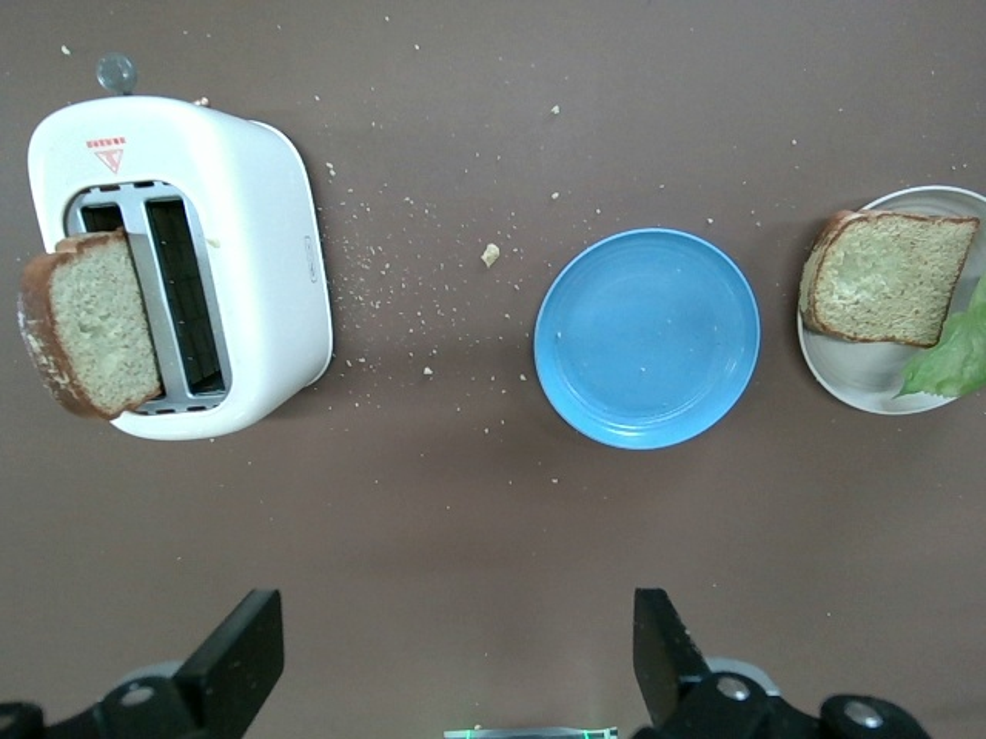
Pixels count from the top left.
With the camera turning rightward, would whatever is at the centre of the current view leave the shot later or earlier than the blue plate at column 649, row 324?
earlier
Using pixel coordinates with the origin at the top-left corner, does the toaster have a smaller x value than the lettuce?
yes
To reach the lettuce starting at the toaster, which would be the wrong way to move in the image, right or left?
left
